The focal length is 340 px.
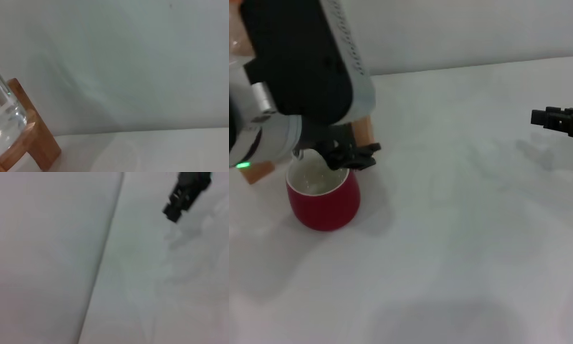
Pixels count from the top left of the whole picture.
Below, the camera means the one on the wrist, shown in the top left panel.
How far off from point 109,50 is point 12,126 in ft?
0.500

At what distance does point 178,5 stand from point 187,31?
31 mm

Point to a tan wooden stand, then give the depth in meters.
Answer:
(18,159), 0.391 meters

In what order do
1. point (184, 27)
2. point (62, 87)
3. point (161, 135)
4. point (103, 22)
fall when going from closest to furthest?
point (184, 27)
point (103, 22)
point (161, 135)
point (62, 87)

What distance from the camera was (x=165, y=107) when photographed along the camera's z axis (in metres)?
0.461

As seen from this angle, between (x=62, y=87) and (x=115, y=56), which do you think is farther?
(x=62, y=87)

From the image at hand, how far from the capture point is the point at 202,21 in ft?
1.188

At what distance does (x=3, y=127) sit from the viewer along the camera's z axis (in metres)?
0.396

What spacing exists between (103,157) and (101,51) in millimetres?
154

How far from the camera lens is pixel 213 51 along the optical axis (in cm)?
37.8

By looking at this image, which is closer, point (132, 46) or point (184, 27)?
point (184, 27)

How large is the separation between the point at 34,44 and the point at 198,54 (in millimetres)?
250

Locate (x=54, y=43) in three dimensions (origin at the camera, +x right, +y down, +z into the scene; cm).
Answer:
(-8.7, -6.1, 48.9)

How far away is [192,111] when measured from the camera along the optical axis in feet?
1.450

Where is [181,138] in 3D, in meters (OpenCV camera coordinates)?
(0.087, 0.068, 0.447)

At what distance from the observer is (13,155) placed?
38.6cm

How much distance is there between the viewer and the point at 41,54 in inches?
20.30

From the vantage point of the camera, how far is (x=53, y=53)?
0.503 metres
